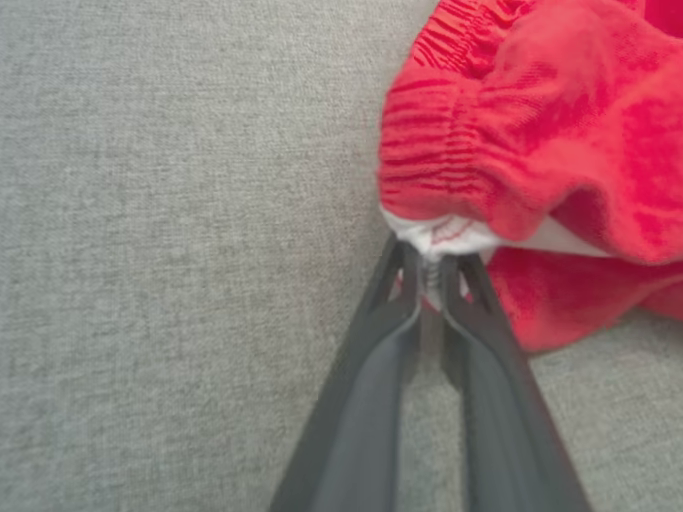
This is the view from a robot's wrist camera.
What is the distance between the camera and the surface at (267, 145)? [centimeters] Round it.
Roughly 15 centimeters from the viewpoint.
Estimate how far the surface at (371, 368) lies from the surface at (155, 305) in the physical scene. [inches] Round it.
Around 3 inches.
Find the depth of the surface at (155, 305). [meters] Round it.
Its depth is about 0.12 meters.
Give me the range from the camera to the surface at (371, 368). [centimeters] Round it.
Roughly 7 centimeters.
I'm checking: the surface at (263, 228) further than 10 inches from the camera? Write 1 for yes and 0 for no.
0
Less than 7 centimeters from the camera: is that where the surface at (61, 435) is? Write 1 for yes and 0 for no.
0
